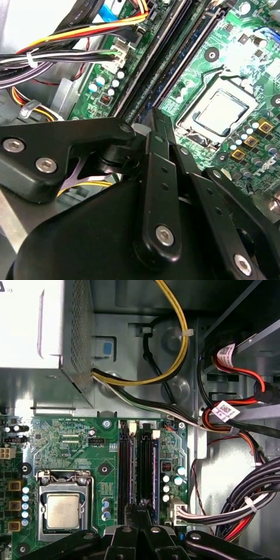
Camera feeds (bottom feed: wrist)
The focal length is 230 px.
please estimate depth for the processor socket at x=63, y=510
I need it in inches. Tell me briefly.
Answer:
The processor socket at x=63, y=510 appears at a camera distance of 8.1 in.
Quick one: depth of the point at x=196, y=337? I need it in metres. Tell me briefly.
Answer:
The depth of the point at x=196, y=337 is 0.244 m.
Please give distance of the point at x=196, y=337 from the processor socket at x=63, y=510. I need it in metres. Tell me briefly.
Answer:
The distance separating the point at x=196, y=337 and the processor socket at x=63, y=510 is roughly 0.215 m.
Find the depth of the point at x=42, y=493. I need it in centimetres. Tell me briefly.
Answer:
Measured from the camera, the point at x=42, y=493 is 20.4 cm away.
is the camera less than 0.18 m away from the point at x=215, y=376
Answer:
No.
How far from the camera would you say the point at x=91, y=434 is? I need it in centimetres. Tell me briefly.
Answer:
In this image, the depth of the point at x=91, y=434 is roughly 20.9 cm.
